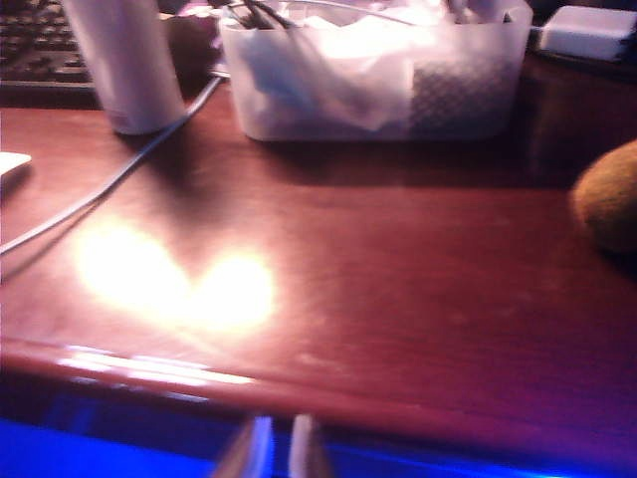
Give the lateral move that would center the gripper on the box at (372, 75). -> Measured left/right from the fingertips, the box at (372, 75) sits 3.9 cm to the right.
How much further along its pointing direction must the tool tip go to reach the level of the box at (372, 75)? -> Ignoring sideways offset, the box at (372, 75) is ahead of the fingertips along the gripper's pointing direction by 27.8 cm.
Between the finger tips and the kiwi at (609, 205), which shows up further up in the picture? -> The kiwi at (609, 205) is further up in the picture.
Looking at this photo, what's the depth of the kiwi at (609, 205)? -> The depth of the kiwi at (609, 205) is 22.9 cm.
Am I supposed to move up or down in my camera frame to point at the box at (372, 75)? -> For pointing at the box at (372, 75), the required shift in the wrist image is up.
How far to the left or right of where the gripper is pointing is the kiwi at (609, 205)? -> With respect to the gripper tips, the lateral displacement of the kiwi at (609, 205) is 15.0 cm to the right.
